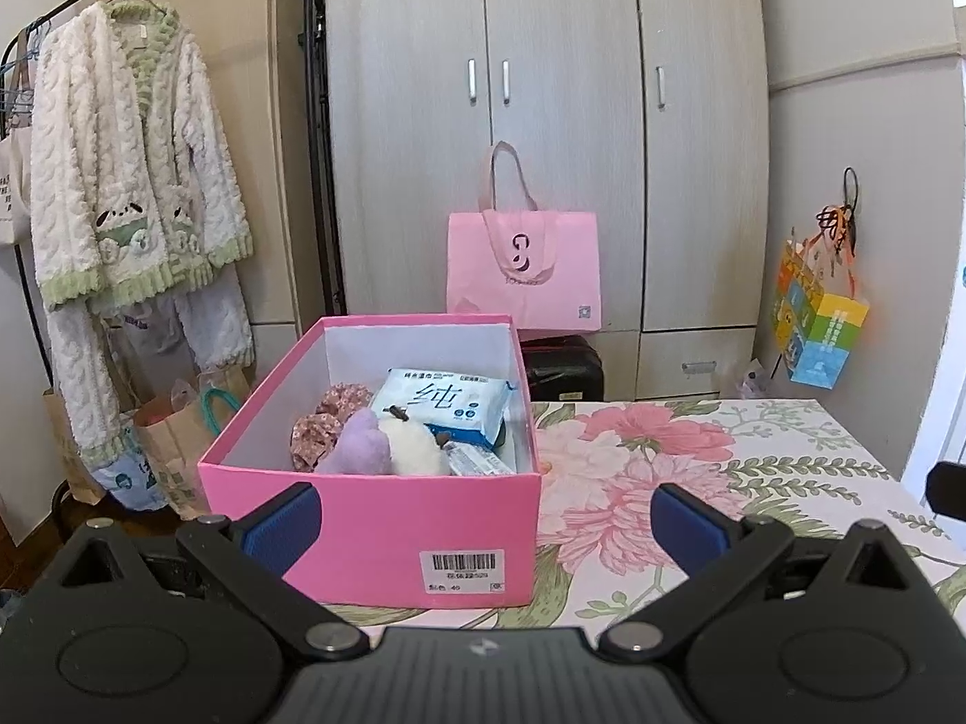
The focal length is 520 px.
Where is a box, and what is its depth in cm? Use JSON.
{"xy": [388, 531], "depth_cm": 27.8}
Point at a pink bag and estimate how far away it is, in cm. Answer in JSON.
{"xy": [529, 264], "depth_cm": 103.0}
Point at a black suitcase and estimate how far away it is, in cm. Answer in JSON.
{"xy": [564, 369], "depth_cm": 100.9}
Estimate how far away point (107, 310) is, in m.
0.790
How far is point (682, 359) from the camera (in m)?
1.257
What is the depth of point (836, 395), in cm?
87.1
